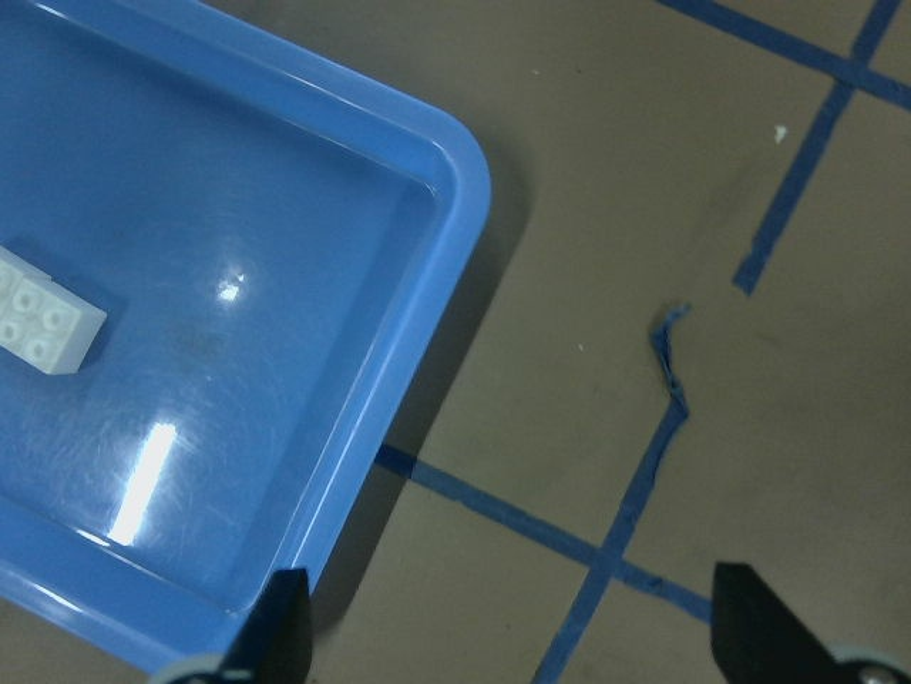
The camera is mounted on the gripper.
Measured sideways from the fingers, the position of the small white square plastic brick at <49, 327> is 19.2 centimeters left.
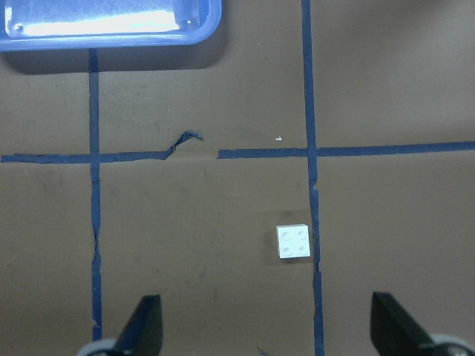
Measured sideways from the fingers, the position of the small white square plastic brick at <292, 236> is 4.3 centimeters right.
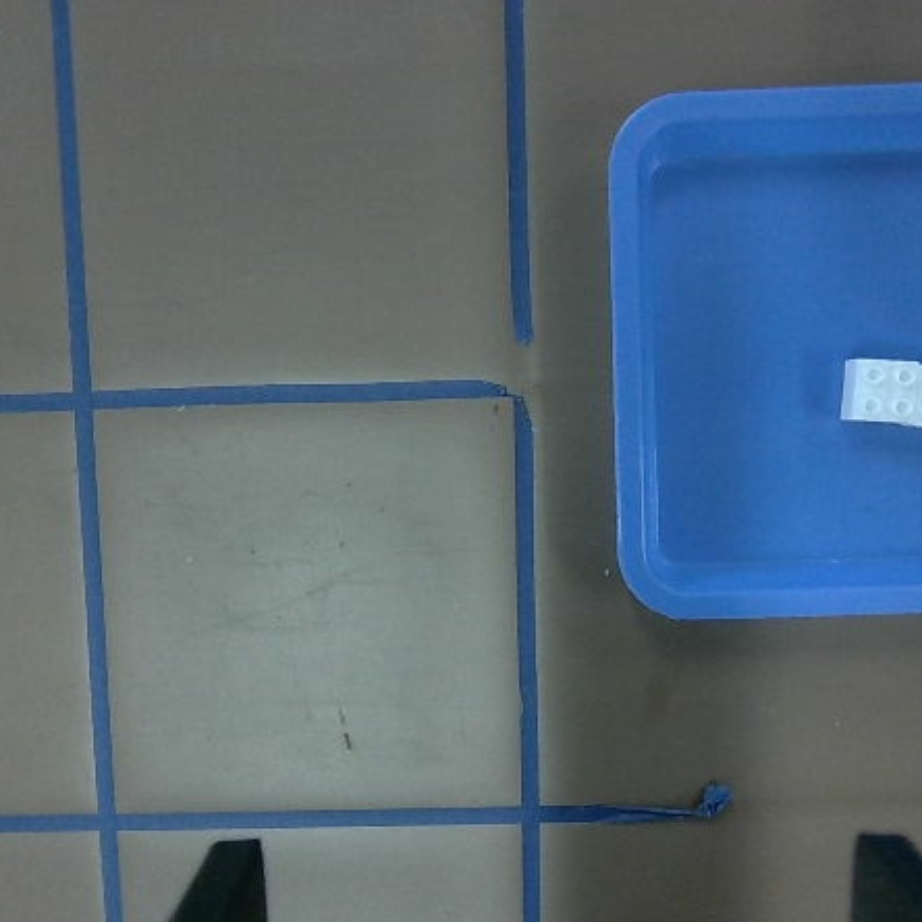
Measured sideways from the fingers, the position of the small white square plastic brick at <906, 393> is 20.1 centimeters right.
